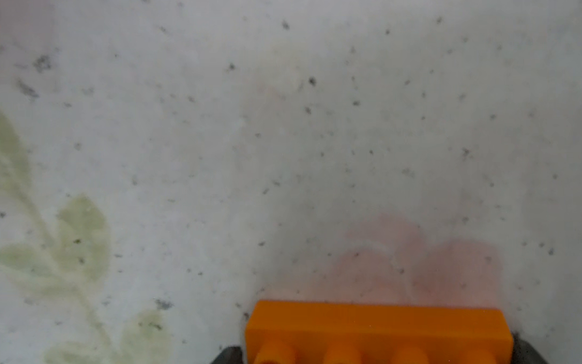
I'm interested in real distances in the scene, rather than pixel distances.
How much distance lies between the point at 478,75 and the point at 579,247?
0.047 metres

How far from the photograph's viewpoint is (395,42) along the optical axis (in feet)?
0.233

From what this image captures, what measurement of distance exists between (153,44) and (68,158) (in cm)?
3.5

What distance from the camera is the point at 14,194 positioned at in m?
0.107

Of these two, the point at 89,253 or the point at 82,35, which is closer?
the point at 82,35

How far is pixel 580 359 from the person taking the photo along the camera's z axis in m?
0.084

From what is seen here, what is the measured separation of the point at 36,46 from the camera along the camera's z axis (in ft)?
0.302

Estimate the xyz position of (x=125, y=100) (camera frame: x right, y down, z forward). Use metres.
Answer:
(-0.036, -0.018, 0.091)

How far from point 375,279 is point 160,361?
0.067 metres

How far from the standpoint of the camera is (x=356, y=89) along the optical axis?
7.6 cm

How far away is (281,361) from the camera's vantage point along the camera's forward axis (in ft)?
0.288

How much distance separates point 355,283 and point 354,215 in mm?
18

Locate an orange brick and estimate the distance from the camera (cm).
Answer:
(379, 323), 8.8 cm

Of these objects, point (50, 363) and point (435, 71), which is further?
point (50, 363)

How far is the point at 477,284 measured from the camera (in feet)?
0.276

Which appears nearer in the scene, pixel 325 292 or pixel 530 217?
pixel 530 217

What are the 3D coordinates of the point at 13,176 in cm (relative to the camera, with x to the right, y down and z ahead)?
(-6.6, -0.2, 10.6)

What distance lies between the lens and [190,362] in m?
0.114
